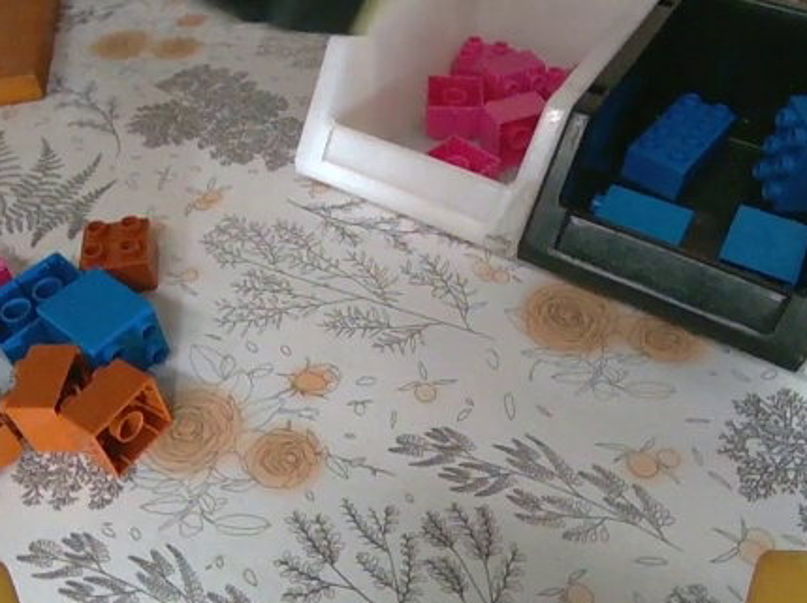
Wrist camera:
So that the arms' paths don't cross, which object should the right-hand arm in the image handle, the blue brick at (666, 154) or the orange brick at (119, 414)? the blue brick
If the arm picks up the orange brick at (119, 414) and sets it down on the blue brick at (666, 154), is its sideways motion in the image leftward? no
